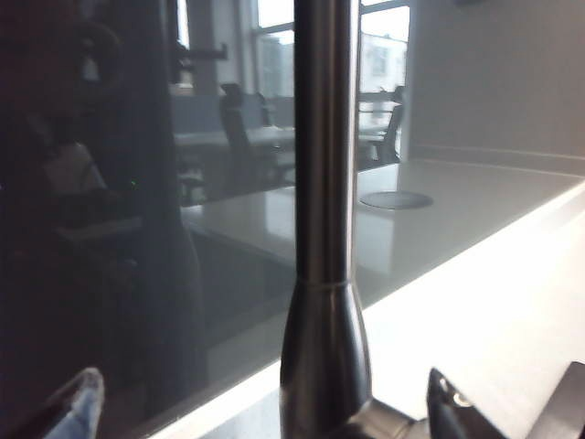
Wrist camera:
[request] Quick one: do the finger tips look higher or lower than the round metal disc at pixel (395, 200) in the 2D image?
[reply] lower
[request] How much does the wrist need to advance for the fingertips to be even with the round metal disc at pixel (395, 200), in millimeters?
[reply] 249 mm
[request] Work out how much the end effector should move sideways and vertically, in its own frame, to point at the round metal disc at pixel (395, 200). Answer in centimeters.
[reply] 8.7 cm right and 7.5 cm down
